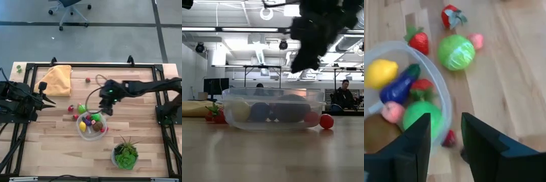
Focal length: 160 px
Find the distance between the yellow lemon seen at (381, 72) and the point at (420, 130).
Answer: 17.6 centimetres
distance from the point at (509, 113) to the purple eggplant seen at (398, 87)?
Answer: 15.0 centimetres
Can you measure the point at (379, 171) to the green cabbage seen at (456, 52)?
Answer: 19.5 centimetres
what's the gap in depth from the point at (420, 130) to the green cabbage seen at (456, 52)
Answer: 13.9 centimetres
Identify whichever of the point at (405, 144) and the purple eggplant seen at (398, 87) lies farther from the camera.
Answer: the purple eggplant seen at (398, 87)
is the yellow lemon seen at (381, 72) behind the point at (379, 171) depth-wise
Answer: yes
Estimate, in the real 3D scene, the distance from the point at (408, 29) to the point at (398, 98).
Answer: 14.3 centimetres
